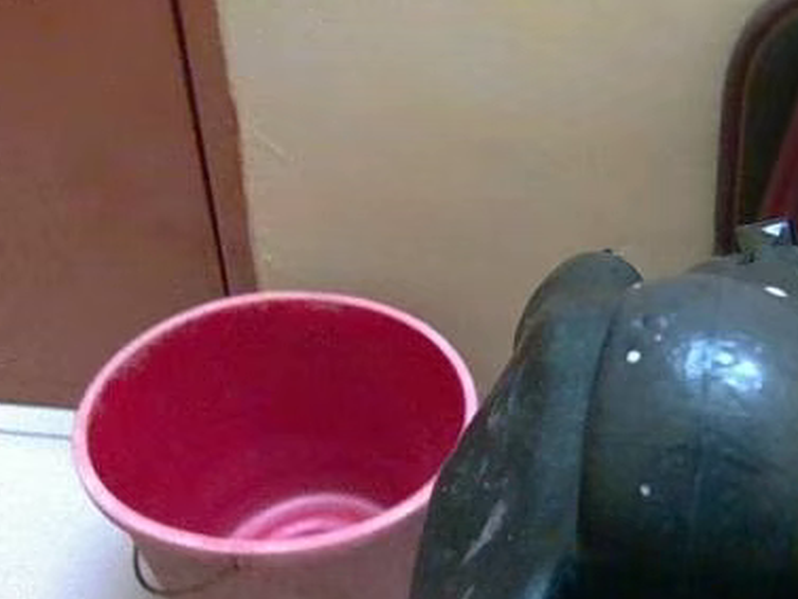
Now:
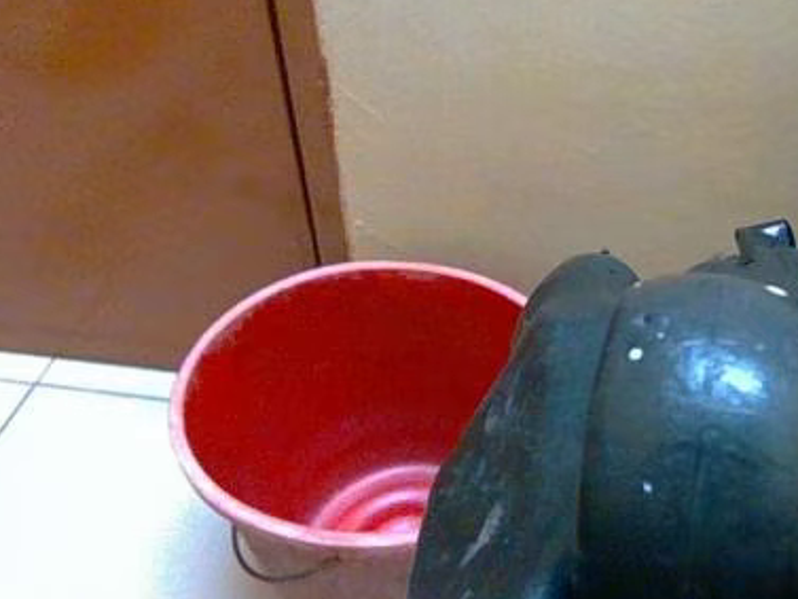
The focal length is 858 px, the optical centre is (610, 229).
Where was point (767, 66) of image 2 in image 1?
[640, 110]
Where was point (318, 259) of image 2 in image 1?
[227, 289]
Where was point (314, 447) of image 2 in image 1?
[219, 474]
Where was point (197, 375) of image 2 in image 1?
[102, 399]
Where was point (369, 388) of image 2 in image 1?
[274, 415]
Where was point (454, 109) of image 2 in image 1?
[357, 147]
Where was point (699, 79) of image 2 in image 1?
[580, 121]
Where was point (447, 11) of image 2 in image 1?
[350, 58]
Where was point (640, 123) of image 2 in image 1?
[529, 161]
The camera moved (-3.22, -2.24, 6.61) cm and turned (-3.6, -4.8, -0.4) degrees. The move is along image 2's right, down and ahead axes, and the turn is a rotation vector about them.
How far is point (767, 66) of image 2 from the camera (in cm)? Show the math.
In image 1: (640, 110)
Lens distortion: small
Without the rotation = (640, 110) rotated by (3.6, 4.8, 0.4) degrees = (714, 54)
Parallax in x = 714 - 767 = -53 px
Pixels from centre = 714 - 610 = 104 px
Depth = (focal length * move right - pixels from centre * move ahead) / parallax = (858 * (-3.22) - 104 * 6.61) / (-53) = (-2762.76 - 687.44) / (-53) = -3450.2 / (-53) = 65.1 cm
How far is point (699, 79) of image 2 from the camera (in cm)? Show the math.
In image 1: (580, 121)
Lens distortion: small
Without the rotation = (580, 121) rotated by (3.6, 4.8, 0.4) degrees = (653, 66)
Parallax in x = 653 - 699 = -46 px
Pixels from centre = 653 - 610 = 43 px
Depth = (focal length * move right - pixels from centre * move ahead) / parallax = (858 * (-3.22) - 43 * 6.61) / (-46) = (-2762.76 - 284.23) / (-46) = -3046.99 / (-46) = 66.2 cm
